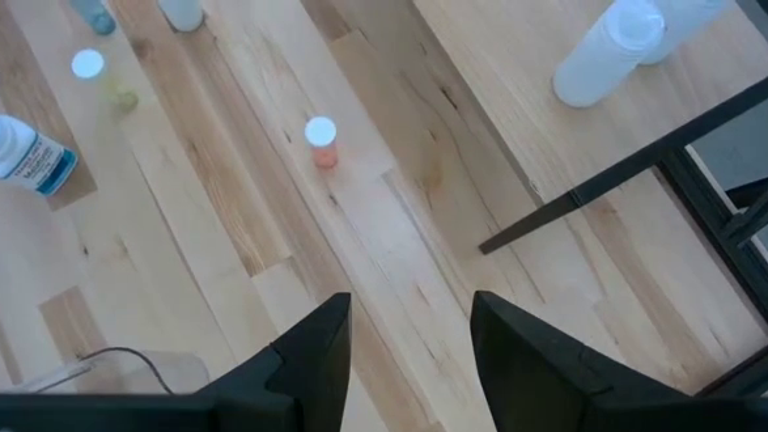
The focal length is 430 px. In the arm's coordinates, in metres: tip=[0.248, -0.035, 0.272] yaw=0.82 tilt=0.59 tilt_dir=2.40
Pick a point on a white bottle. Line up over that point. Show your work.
White bottle: at (11, 152)
Going straight down, the gripper lands at: (385, 331)
Offset right in the picture ~ -0.299 m
Offset up in the picture ~ 0.137 m
Picture right, in the arm's axes = (cos(yaw), sin(yaw)) = (cos(0.82), sin(0.82)) = (0.682, 0.731)
Picture up, in the arm's axes = (-sin(yaw), cos(yaw)) = (-0.731, 0.682)
Move = offset right * picture right + offset up * picture up = -0.299 * (0.682, 0.731) + 0.137 * (-0.731, 0.682) = (-0.304, -0.125) m
Goal = tip + move = (0.248, -0.035) + (-0.304, -0.125) = (-0.056, -0.160) m
Length of the move = sqrt((-0.304)**2 + (-0.125)**2) = 0.329 m
Already lined up (within 0.02 m)? 0.329 >= 0.02, so no
